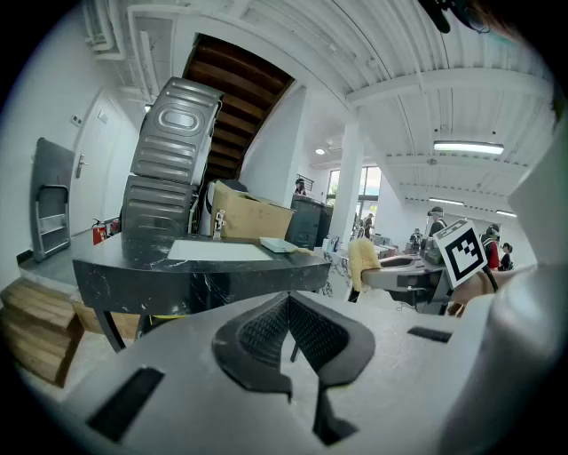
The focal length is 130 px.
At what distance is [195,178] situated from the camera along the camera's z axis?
908 millimetres

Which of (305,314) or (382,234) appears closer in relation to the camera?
(305,314)

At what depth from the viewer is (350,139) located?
167.7 cm

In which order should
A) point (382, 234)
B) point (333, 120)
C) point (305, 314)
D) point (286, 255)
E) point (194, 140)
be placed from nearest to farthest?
point (305, 314) < point (286, 255) < point (194, 140) < point (333, 120) < point (382, 234)

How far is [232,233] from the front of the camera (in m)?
0.877

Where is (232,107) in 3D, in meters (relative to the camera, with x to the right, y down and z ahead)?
(-0.726, -1.654, 1.426)

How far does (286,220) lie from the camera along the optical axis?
42.32 inches

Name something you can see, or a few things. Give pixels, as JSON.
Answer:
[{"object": "small pan", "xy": [281, 246]}]

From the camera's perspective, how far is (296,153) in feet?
4.256

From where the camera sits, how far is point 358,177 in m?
1.654

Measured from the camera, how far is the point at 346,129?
172.7 centimetres

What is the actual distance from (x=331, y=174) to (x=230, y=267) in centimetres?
541.8

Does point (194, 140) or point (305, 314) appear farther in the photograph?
point (194, 140)

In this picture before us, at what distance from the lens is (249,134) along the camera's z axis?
75.10 inches

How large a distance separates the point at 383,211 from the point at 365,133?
13.021 feet

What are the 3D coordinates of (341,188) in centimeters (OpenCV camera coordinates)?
(79.2, -52.4, 175.6)

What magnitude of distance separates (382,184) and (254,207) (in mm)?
5744

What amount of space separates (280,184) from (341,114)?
1.539 metres
